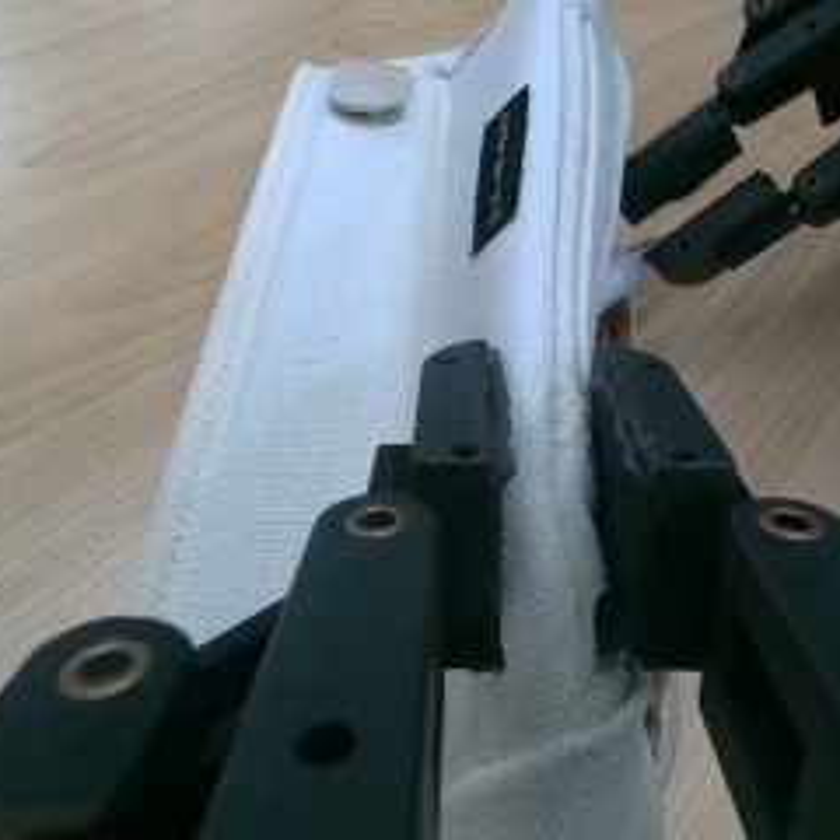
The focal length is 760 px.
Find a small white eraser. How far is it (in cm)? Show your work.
Pixel: (372, 82)
Endpoints: (330, 87), (407, 87)
Size in pixels = 407 - 330 = 77 px
Real size ≈ 2.4 cm
Depth = focal length * real size / size in pixels = 760 * 2.4 / 77 = 23.7 cm
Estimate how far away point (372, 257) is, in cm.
20.5
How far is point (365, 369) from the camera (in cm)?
18.7
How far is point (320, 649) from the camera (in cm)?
6.0
